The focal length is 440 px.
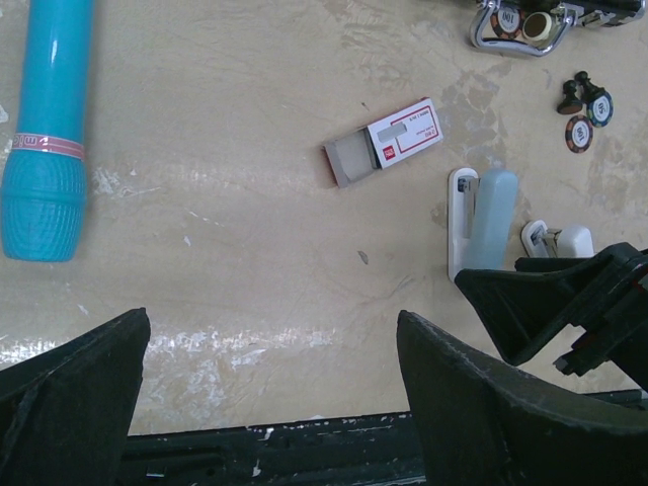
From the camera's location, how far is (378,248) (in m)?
0.38

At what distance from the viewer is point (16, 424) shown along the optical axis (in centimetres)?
7.2

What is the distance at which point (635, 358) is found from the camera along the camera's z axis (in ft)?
0.88

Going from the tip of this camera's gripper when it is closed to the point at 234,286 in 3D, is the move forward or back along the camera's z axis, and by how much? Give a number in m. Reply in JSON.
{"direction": "forward", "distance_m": 0.176}

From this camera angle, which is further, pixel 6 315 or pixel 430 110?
pixel 430 110

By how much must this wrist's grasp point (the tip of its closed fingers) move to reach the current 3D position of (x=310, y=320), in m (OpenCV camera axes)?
(0.006, 0.037, 0.207)

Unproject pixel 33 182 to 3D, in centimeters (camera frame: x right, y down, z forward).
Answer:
(-15.7, -3.3, 22.4)

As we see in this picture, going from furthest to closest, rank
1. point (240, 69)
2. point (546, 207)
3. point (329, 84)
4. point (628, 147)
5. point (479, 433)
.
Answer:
point (628, 147)
point (546, 207)
point (329, 84)
point (240, 69)
point (479, 433)

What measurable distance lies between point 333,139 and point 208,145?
0.10 metres

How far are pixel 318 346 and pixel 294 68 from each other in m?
0.22

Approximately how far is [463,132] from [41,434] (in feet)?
1.31

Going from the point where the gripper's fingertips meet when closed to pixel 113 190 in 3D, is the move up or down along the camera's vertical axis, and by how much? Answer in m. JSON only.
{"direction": "up", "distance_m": 0.060}

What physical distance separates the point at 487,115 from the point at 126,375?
0.40m

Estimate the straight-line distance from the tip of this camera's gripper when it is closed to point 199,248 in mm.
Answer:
178

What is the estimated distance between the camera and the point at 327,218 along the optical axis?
352mm

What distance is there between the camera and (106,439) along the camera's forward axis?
108 mm

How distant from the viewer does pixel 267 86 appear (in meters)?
0.32

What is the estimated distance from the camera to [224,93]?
1.005 feet

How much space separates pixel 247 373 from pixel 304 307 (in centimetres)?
6.8

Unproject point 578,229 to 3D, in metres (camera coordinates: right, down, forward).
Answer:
(0.232, -0.012, 0.410)

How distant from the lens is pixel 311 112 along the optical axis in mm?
338

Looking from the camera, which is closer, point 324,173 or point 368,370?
point 324,173

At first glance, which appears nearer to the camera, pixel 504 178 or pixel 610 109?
pixel 504 178

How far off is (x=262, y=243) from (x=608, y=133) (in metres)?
0.41

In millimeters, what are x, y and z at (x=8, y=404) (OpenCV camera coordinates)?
(-54, 28, 70)

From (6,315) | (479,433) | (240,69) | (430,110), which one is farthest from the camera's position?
(430,110)

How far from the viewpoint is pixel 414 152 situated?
366 mm
